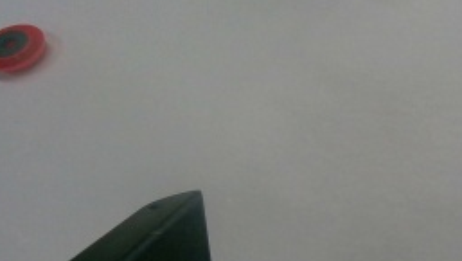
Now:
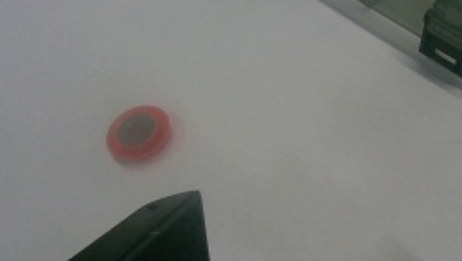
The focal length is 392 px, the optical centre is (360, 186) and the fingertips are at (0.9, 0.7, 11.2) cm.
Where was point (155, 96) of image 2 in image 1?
[31, 14]
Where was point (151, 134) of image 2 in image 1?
[24, 47]
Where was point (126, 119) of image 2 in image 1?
out of view
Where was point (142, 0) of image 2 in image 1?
out of view
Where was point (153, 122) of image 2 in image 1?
[27, 38]
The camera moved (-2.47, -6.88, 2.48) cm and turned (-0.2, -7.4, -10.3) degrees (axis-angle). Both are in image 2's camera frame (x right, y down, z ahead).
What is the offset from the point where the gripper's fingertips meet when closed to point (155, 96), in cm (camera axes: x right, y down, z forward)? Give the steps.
Same point in image 1: (31, 14)
Lens distortion: small
With the camera's turn undone = (31, 14) rotated by (0.2, 7.4, 10.3) degrees = (140, -20)
Shift in y = -20 - 96 = -116 px
Pixels from centre = -20 - 186 = -206 px
Depth = (focal length × move down - pixels from centre × move ahead) / shift = (392 × (-6.88) - (-206) × 2.48) / (-116) = (-2696.96 - (-510.88)) / (-116) = -2186.08 / (-116) = 18.8 cm
Right of the camera = (x - centre x) × depth / focal length = (155 - 360) × 18.8 / 392 = -9.8 cm
Down from the camera = (y - centre y) × depth / focal length = (96 - 186) × 18.8 / 392 = -4.3 cm
From the fingertips = (right, down, depth) - fingertips = (-9.8, -4.3, 18.8) - (0.9, 0.7, 11.2) = (-10.7, -5.0, 7.6) cm
Between the fingers? no
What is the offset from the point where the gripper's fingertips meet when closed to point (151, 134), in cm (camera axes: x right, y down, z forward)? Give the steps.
Same point in image 1: (24, 47)
Lens distortion: small
With the camera's turn undone = (24, 47) rotated by (0.2, 7.4, 10.3) degrees = (129, 9)
Shift in y = 9 - 134 = -125 px
Pixels from centre = 9 - 186 = -177 px
Depth = (focal length × move down - pixels from centre × move ahead) / shift = (392 × (-6.88) - (-177) × 2.48) / (-125) = (-2696.96 - (-438.96)) / (-125) = -2258 / (-125) = 18.1 cm
Right of the camera = (x - centre x) × depth / focal length = (151 - 360) × 18.1 / 392 = -9.7 cm
Down from the camera = (y - centre y) × depth / focal length = (134 - 186) × 18.1 / 392 = -2.4 cm
From the fingertips = (right, down, depth) - fingertips = (-9.7, -2.4, 18.1) - (0.9, 0.7, 11.2) = (-10.6, -3.1, 6.9) cm
Between the fingers? no
